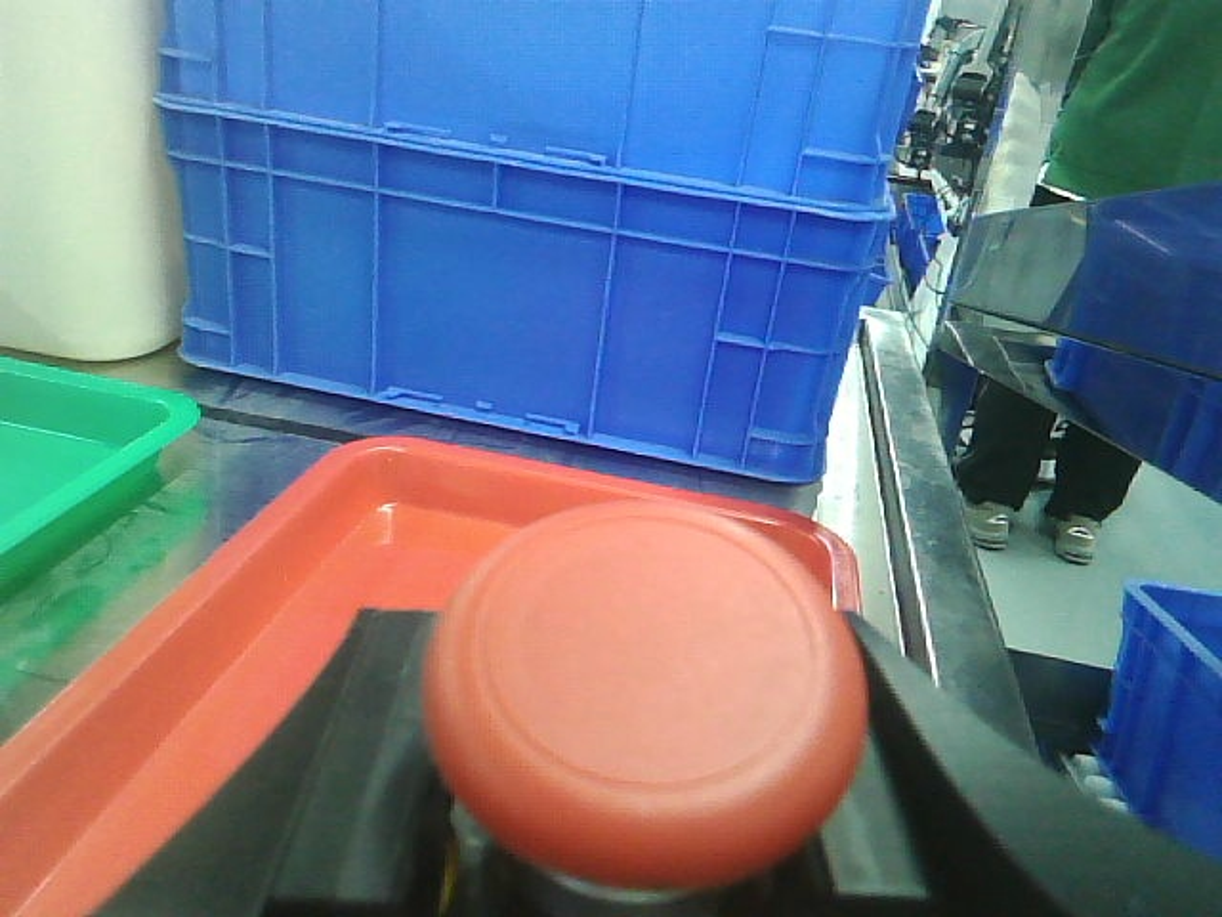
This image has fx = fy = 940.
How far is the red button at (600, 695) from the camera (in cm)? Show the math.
Real size: about 3.7 cm
Edge pixels: (426, 695), (865, 695)
Apparent size = 865 - 426 = 439 px
Distance = focal length * real size / apparent size = 940 * 3.7 / 439 = 7.9 cm
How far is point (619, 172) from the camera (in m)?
0.504
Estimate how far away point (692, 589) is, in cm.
9.0
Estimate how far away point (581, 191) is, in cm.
51.4
